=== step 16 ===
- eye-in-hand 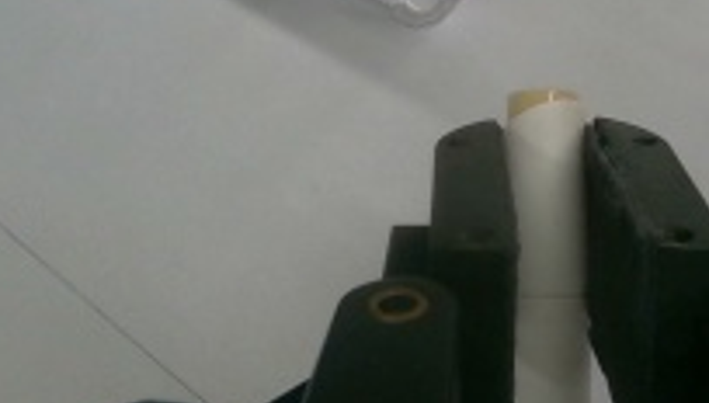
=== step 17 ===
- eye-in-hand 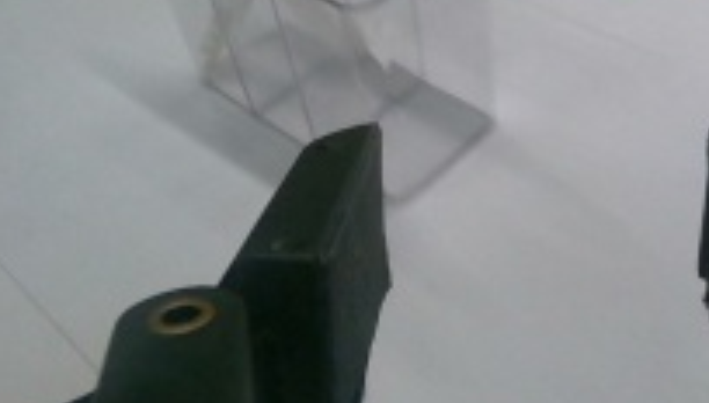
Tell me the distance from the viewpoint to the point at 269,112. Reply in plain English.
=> In this image, the depth of the point at 269,112 is roughly 30.8 cm.
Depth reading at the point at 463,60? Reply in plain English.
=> The point at 463,60 lies at roughly 26.4 cm from the camera.
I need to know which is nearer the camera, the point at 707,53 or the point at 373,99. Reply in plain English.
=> The nearer to the camera, of the point at 707,53 and the point at 373,99, is the point at 373,99.
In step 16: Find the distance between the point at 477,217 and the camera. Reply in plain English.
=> The point at 477,217 has a depth from the camera of 8.0 cm.
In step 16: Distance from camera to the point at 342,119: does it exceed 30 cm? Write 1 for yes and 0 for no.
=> 0
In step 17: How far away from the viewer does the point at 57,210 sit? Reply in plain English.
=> The estimated depth of the point at 57,210 from the camera is 30.5 cm.
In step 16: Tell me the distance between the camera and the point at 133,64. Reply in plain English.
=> The estimated depth of the point at 133,64 from the camera is 21.7 cm.
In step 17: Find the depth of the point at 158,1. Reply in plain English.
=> The point at 158,1 has a depth from the camera of 39.6 cm.
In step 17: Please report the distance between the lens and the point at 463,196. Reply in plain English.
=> The depth at the point at 463,196 is 27.3 cm.
